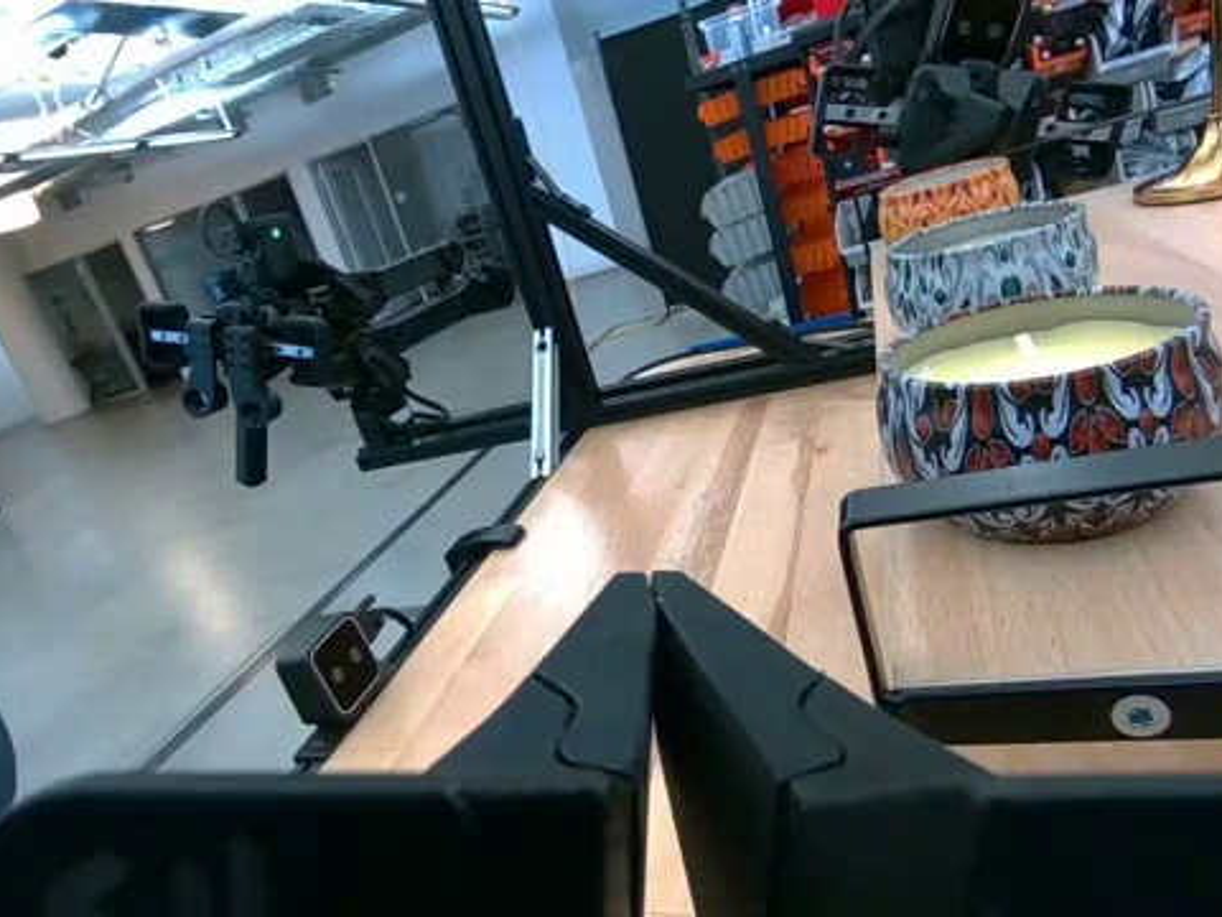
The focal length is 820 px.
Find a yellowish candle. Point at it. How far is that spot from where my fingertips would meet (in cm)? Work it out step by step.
Where the fingertips would meet: pixel (646, 603), depth ≈ 10.9 cm
Yellowish candle: pixel (1039, 345), depth ≈ 16.8 cm
Forward = object depth − fingertip depth = 16.8 − 10.9 = 5.9 cm
Right of the fingertips ≈ 8.7 cm
Down from the fingertips ≈ -4.3 cm
Straight-line distance = √(forward² + right² + down²) = √(5.9² + 8.7² + (-4.3)²) = 11.4 cm
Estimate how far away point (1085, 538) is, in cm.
15.4
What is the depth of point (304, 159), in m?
5.612
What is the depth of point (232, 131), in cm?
550.7
